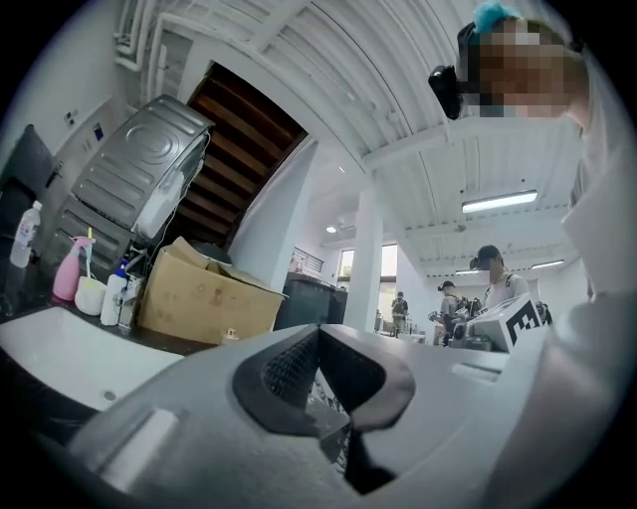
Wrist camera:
> Which lies at the greater depth: the surface at (219, 267) or the surface at (214, 153)?
The surface at (214, 153) sits farther back.
> What depth would a depth sensor at the camera report for the surface at (239, 180)? No need to be exact.
Its depth is about 1.7 meters.
> The surface at (260, 145) is further than the surface at (214, 265) by how much? No need to be exact.
Roughly 0.5 meters.
> Need depth of the surface at (405, 316) from the camera. No need to be exact.
3.9 meters, roughly.
> What's the camera depth reading for the surface at (272, 207)? No need to be exact.
That's 1.5 meters.
> What's the as-the-crow-flies distance from the surface at (272, 207) to the surface at (405, 316)? No need to be exact.
Close to 4.6 meters.
